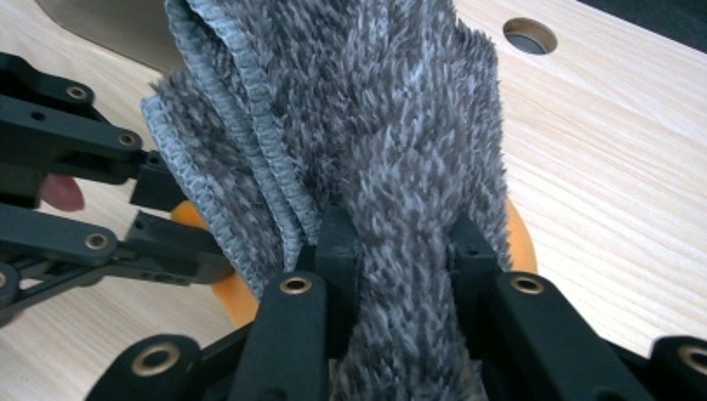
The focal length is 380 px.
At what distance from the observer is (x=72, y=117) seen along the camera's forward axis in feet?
0.41

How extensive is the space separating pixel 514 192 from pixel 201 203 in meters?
0.22

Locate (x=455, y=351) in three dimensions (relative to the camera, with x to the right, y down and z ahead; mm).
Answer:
(19, 28, 69)

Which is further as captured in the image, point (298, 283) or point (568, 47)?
point (568, 47)

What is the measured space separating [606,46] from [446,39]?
0.35 metres

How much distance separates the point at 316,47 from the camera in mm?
85

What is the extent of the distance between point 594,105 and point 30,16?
0.45 m

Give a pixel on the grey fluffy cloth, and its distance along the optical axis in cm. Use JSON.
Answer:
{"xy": [380, 105], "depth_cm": 7.8}

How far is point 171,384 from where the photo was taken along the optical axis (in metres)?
0.05

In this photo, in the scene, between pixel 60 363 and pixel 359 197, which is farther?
pixel 60 363

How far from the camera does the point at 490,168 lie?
100 millimetres

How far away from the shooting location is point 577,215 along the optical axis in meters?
0.25

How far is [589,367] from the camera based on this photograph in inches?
1.96

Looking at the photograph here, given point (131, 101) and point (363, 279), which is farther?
point (131, 101)

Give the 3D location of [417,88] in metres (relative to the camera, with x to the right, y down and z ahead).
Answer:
(0.013, -0.023, 0.077)

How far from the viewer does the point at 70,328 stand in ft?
0.62

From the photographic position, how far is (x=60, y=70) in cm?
26.7

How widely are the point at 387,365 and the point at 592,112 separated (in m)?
0.31
